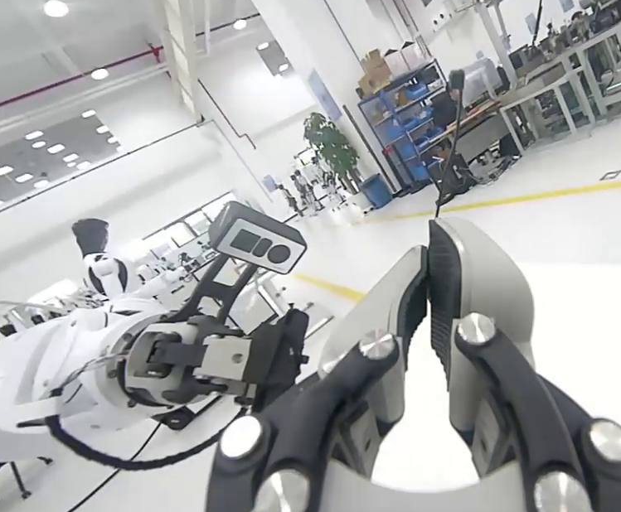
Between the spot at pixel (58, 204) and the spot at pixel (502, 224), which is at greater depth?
spot at pixel (58, 204)

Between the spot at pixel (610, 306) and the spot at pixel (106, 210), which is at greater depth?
spot at pixel (106, 210)

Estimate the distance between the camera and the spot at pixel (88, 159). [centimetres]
735

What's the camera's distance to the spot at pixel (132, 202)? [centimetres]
720

